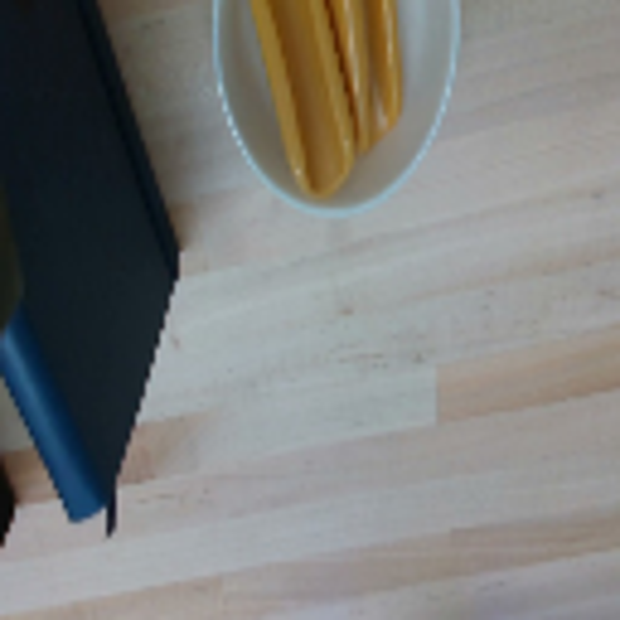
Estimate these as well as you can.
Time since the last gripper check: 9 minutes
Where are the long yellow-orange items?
In the bowl
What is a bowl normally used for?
A bowl is normally used for holding or serving food.
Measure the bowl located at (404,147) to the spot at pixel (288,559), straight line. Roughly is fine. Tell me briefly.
roughly 25 cm
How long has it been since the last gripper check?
It has been 9 minutes since the last gripper check.
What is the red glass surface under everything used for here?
The surface isn't red glass; it is light-coloured wood, and it is holding up the objects.
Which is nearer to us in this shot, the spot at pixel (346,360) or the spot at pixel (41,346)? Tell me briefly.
I'd say the spot at pixel (41,346).
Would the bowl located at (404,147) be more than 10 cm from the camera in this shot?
Yes
